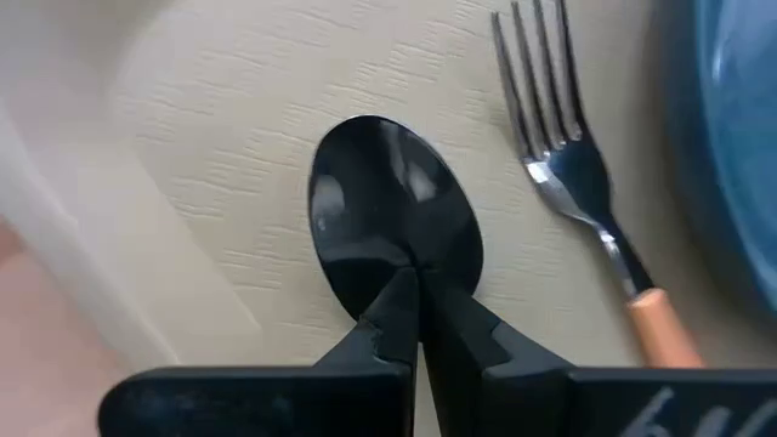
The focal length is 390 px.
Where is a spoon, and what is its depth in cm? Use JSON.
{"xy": [390, 210], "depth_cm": 9.7}
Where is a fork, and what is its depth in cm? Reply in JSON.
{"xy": [560, 155], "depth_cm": 10.3}
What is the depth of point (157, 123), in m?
0.093
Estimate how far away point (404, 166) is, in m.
0.096
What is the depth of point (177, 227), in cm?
9.4
